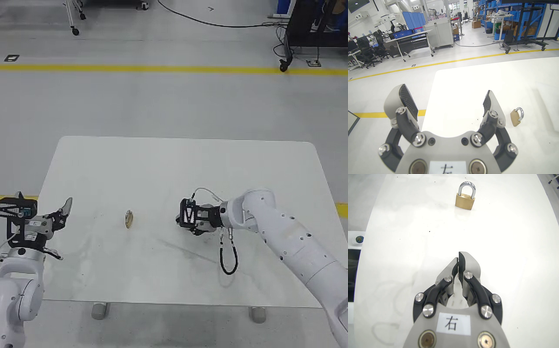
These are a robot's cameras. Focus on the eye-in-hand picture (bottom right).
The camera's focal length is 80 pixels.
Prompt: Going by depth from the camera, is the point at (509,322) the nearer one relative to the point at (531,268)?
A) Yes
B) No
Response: A) Yes

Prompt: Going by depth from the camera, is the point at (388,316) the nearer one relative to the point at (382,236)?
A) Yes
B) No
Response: A) Yes

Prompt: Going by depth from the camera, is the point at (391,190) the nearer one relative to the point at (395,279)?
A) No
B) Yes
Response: A) No

